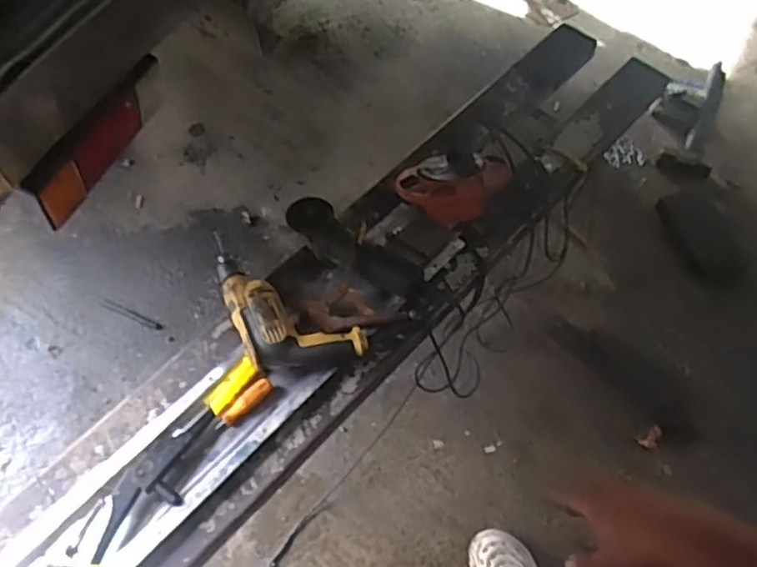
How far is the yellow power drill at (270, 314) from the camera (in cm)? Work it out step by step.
Edge pixels: (213, 238), (368, 343)
Actual size ~ 30.8 cm
Size in pixels = sqrt((368 - 213)**2 + (343 - 238)**2) = 187 px
Focal length ~ 650 px
Depth = focal length * actual size / size in pixels = 650 * 30.8 / 187 = 107.1 cm
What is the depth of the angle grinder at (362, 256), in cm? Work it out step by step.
Edge pixels: (292, 203), (417, 292)
Actual size ~ 26.2 cm
Size in pixels = sqrt((417 - 292)**2 + (292 - 203)**2) = 153 px
Depth = focal length * actual size / size in pixels = 650 * 26.2 / 153 = 111.3 cm
